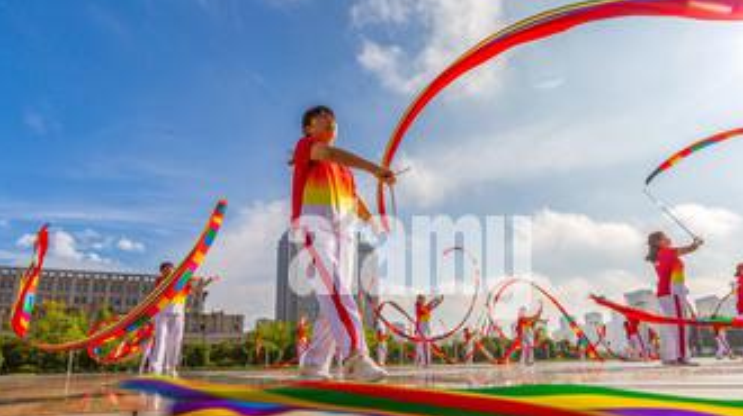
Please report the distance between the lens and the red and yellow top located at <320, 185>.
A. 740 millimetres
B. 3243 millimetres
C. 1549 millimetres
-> B
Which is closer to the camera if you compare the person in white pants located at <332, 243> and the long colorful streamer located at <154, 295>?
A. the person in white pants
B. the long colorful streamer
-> A
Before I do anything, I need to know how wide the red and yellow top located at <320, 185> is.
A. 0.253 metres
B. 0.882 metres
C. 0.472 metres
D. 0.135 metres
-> C
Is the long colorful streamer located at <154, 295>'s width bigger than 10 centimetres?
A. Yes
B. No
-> A
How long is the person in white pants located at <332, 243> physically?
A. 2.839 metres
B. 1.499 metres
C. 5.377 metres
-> B
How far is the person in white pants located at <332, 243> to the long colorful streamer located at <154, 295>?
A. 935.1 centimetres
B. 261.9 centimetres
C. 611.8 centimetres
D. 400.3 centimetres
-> B
